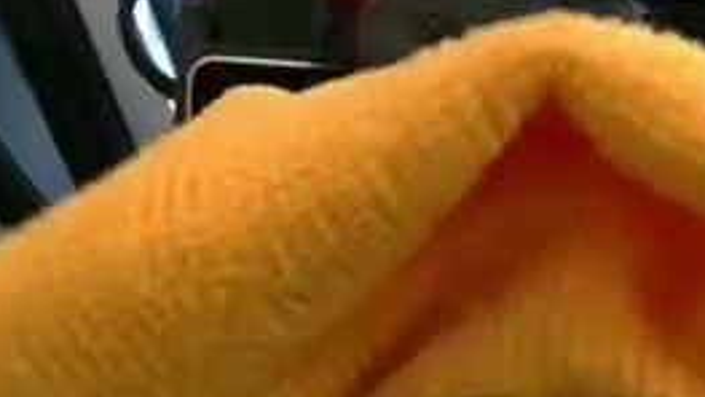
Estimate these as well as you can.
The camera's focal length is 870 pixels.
1. I want to know how far the spot at (49, 368) is from the camera. Give it in mm. Digits only.
88
2. I want to know how far the spot at (478, 17) is from the camera. Give it in mm. Digits only.
195
3. I want to know how far the spot at (124, 122) is from the camera. Give it in mm. Digits only.
527
4. I want to know how far the spot at (108, 274) is from the camera. Give it in mm. Digits only.
88
5. I want to know how far the spot at (655, 92) is from the camera. Give it in mm. Digits only.
82
6. I want to know how far the spot at (108, 282) is from the camera. Give it in mm. Digits only.
88
